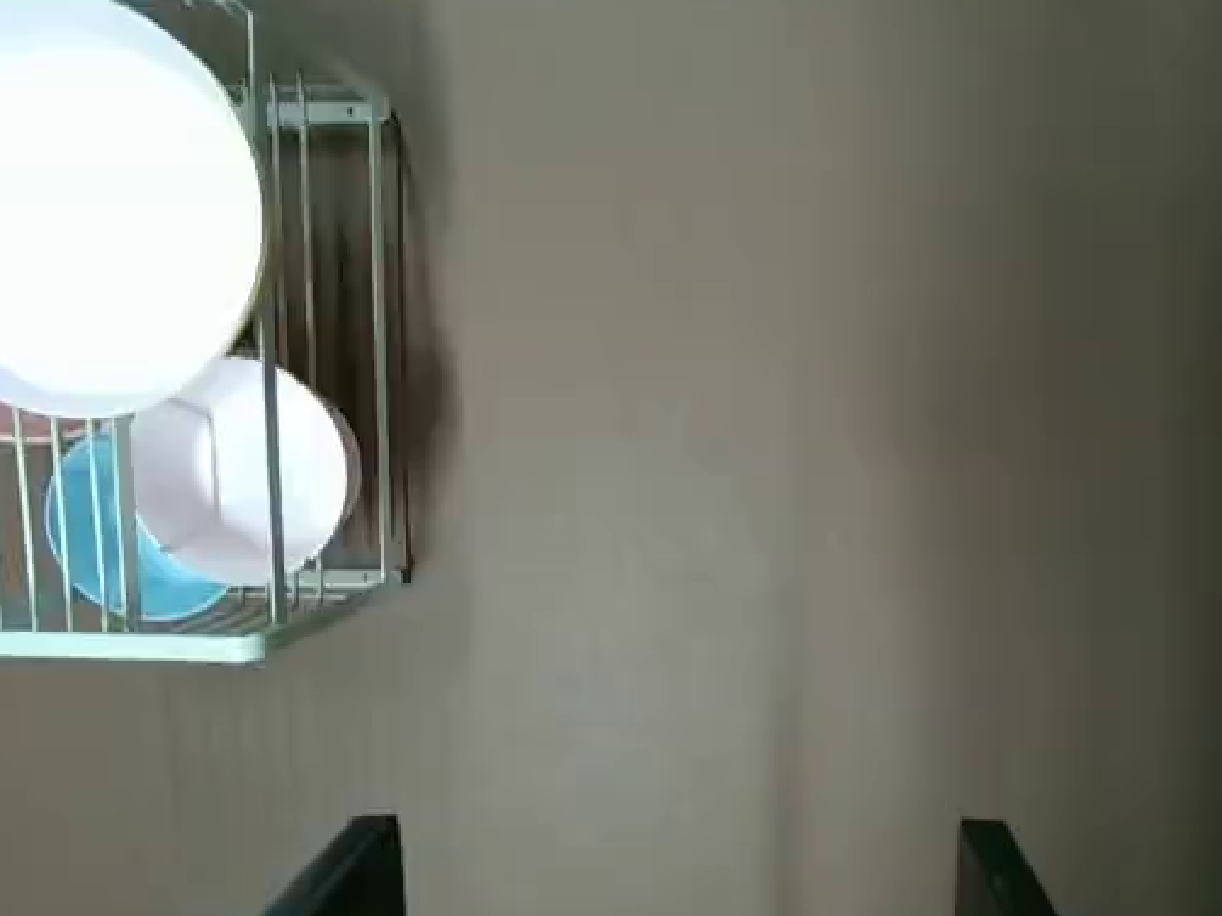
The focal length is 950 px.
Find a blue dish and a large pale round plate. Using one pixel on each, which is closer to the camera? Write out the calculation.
Blue dish: at (173, 594), depth: about 56.0 cm
Large pale round plate: at (108, 176), depth: about 42.9 cm
Compare the depths: 42.9 < 56.0
Closer to the camera: large pale round plate
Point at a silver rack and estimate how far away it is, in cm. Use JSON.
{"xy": [319, 125], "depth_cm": 59.3}
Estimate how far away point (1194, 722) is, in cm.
60.8
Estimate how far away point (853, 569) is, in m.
0.61
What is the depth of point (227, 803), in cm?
65.1
